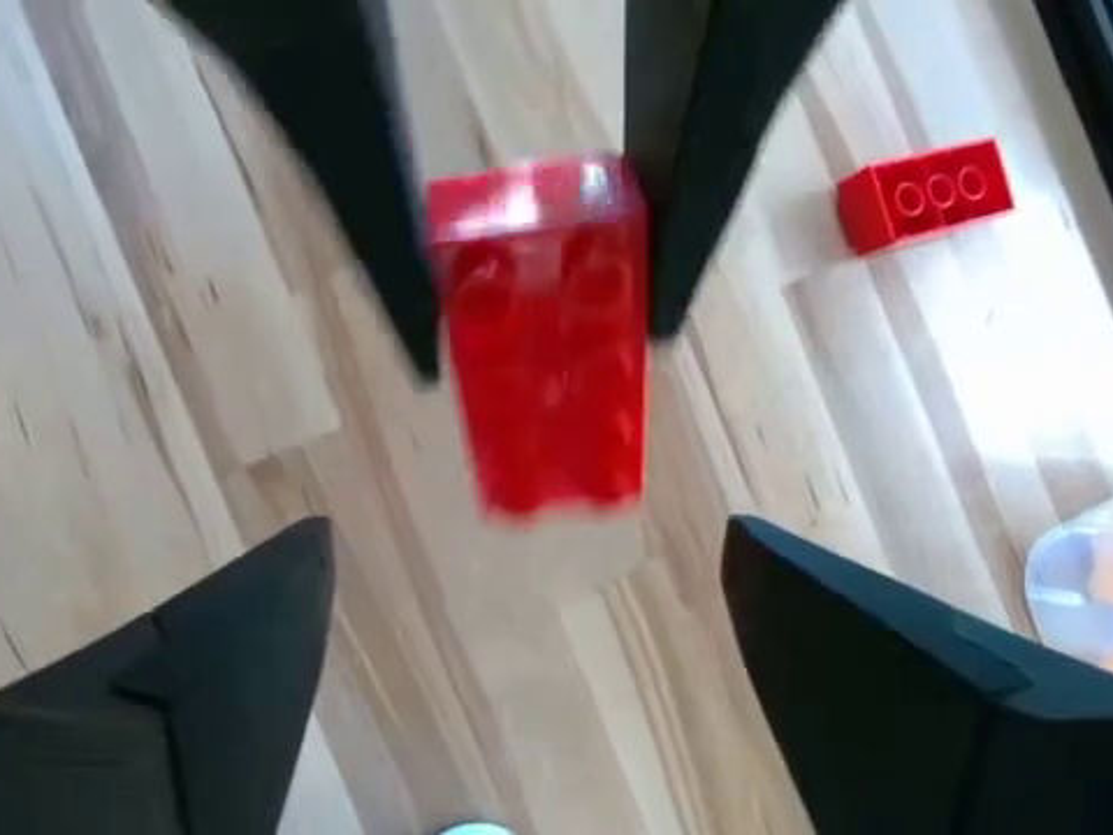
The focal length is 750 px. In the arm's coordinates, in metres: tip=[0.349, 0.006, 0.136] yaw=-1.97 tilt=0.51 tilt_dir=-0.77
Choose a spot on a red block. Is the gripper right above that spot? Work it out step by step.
Red block: pixel (917, 195)
Spot straight below the gripper: (407, 524)
Offset right in the picture ≈ 0.201 m
Offset up in the picture ≈ 0.129 m
Picture right, in the arm's axes = (cos(yaw), sin(yaw)) = (cos(-1.97), sin(-1.97)) = (-0.389, -0.921)
Picture up, in the arm's axes = (-sin(yaw), cos(yaw)) = (0.921, -0.389)
Move = offset right × picture right + offset up × picture up = 0.201 × (-0.389, -0.921) + 0.129 × (0.921, -0.389) = (0.041, -0.235) m
Target = tip + move = (0.349, 0.006) + (0.041, -0.235) = (0.390, -0.229) m
Length of the move = √(0.041² + (-0.235)²) = 0.239 m
Lined up (within 0.02 m)? 0.239 ≥ 0.02, so no
